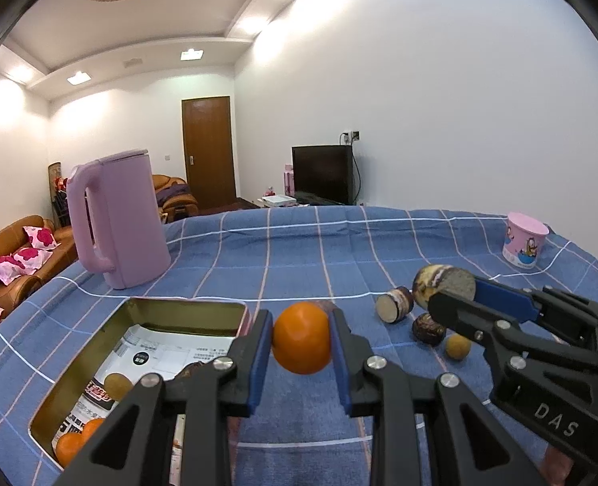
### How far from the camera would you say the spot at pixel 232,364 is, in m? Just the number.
0.075

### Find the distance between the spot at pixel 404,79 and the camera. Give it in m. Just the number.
1.119

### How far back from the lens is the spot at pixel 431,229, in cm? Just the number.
42.0

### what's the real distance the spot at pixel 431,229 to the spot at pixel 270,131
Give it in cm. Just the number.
284.1

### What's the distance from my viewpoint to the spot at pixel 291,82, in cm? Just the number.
216.6

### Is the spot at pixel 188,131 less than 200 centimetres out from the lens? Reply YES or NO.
NO

